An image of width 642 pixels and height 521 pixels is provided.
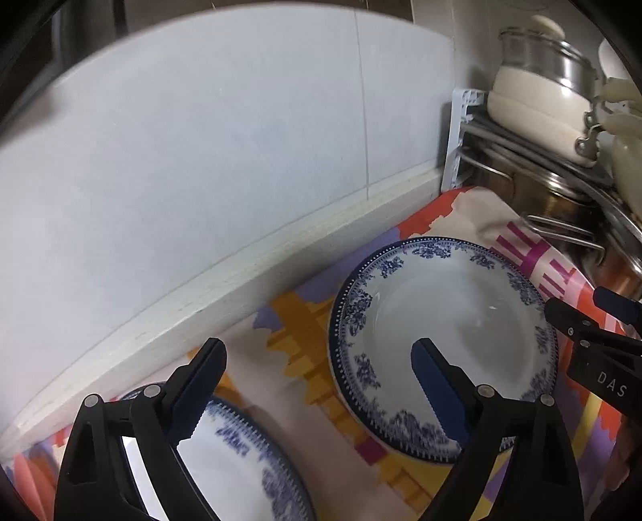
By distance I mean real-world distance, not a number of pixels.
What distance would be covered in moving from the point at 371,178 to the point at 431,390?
0.211 metres

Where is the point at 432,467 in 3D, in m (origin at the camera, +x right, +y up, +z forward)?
(0.078, -0.133, 0.115)

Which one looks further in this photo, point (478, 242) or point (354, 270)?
point (478, 242)

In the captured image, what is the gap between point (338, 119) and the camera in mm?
174

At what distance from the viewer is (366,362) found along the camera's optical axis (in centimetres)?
17.0

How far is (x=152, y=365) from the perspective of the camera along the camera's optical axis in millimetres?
173

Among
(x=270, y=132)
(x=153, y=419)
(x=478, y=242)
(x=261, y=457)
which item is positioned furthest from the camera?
(x=478, y=242)

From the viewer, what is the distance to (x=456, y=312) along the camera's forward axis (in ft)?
0.628

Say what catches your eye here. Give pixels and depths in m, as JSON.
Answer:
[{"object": "white tiled wall", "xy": [241, 160], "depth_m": 0.152}]

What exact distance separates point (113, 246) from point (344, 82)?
0.210 meters

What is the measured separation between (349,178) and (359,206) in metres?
0.033

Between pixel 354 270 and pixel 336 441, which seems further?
pixel 354 270

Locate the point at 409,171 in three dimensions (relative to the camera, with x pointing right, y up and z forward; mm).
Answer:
(109, 121, 264)

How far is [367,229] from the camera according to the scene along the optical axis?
0.251m

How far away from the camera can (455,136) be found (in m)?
0.231

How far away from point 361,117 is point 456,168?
0.535ft

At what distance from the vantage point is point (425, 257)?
23.1cm

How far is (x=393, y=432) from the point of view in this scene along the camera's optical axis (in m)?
0.128
